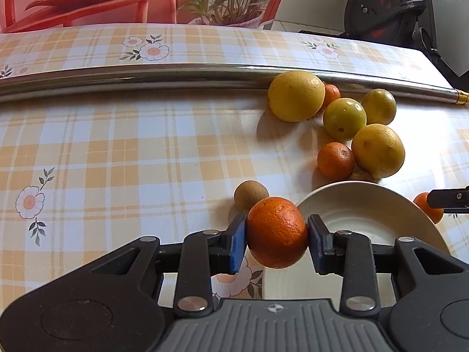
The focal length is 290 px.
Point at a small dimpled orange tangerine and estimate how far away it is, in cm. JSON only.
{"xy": [276, 232], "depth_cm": 12.6}
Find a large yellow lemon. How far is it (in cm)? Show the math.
Position in the image: (295, 94)
Edges: (267, 96), (324, 96)
Apparent size = 324 - 267 = 57 px
True size ≈ 5.8 cm
Depth = focal length * true size / apparent size = 290 * 5.8 / 57 = 29.5 cm
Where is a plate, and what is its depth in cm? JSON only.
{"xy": [371, 210], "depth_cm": 25.9}
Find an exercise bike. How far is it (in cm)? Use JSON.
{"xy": [390, 9], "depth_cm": 103.9}
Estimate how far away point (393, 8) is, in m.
1.027
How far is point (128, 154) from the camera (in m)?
0.229
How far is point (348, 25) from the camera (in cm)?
132.8
